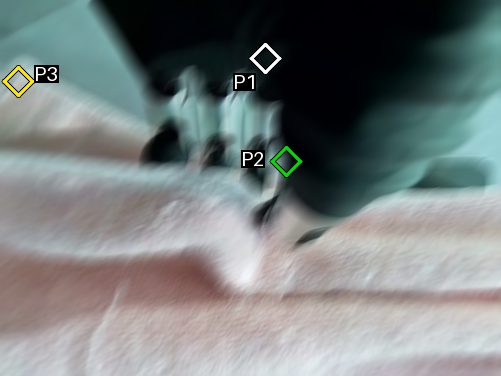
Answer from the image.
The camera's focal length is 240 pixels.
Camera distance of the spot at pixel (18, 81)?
0.166m
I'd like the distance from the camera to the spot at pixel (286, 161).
0.072m
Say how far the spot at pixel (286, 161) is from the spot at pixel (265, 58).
0.027m
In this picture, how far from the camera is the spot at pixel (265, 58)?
0.056m
